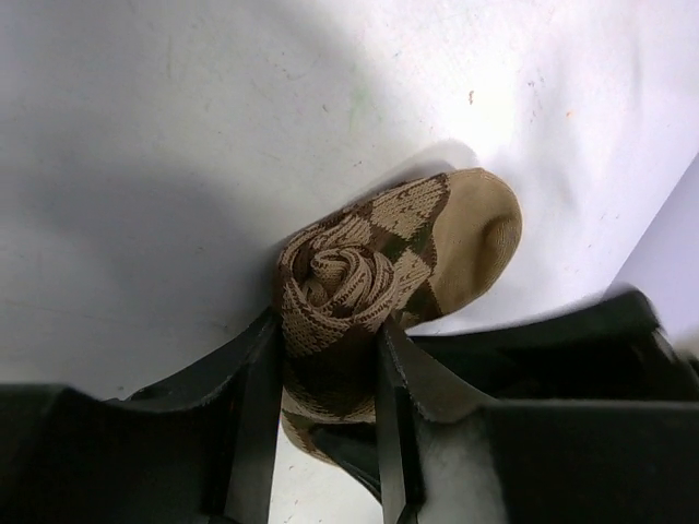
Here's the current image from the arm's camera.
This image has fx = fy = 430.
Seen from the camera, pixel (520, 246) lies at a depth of 300 mm.
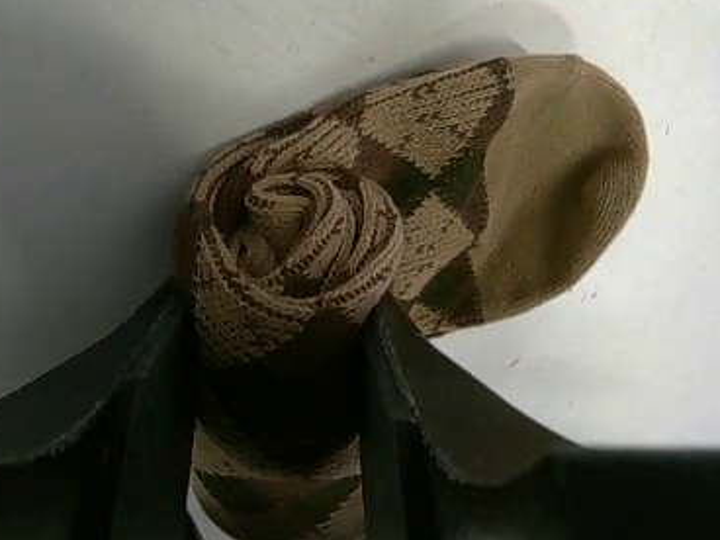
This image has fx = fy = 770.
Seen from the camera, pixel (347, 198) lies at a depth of 142 mm.
